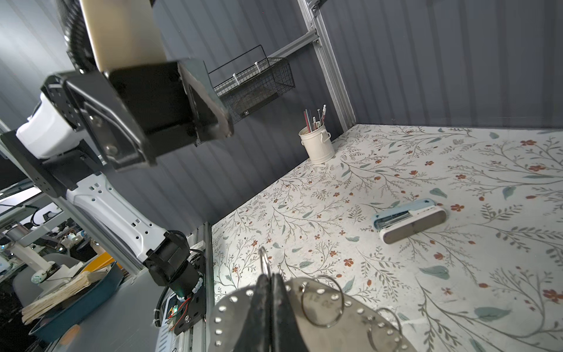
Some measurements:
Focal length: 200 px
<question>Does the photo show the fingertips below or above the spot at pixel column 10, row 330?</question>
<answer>above</answer>
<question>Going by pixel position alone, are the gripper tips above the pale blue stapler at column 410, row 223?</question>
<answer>no</answer>
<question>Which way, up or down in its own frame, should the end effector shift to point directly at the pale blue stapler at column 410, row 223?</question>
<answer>down</answer>
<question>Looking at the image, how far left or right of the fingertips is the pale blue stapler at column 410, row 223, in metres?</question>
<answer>0.231 metres to the right</answer>
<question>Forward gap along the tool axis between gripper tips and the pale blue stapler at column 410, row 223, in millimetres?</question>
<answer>~189 millimetres</answer>
